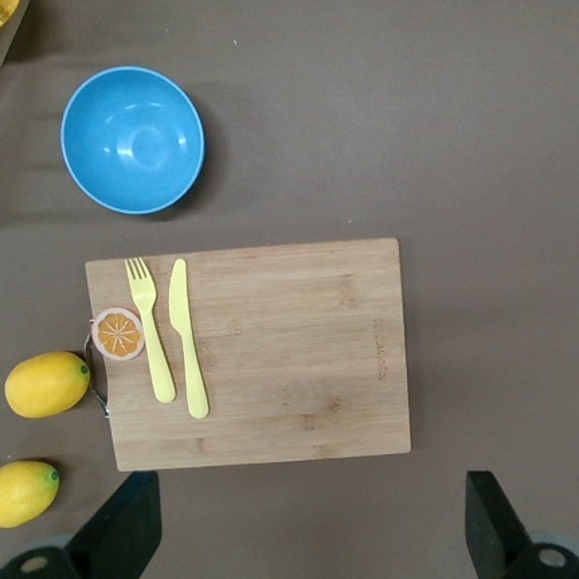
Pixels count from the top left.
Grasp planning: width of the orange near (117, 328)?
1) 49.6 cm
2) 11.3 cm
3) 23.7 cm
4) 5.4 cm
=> 4) 5.4 cm
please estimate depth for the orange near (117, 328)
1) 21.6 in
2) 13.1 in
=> 1) 21.6 in
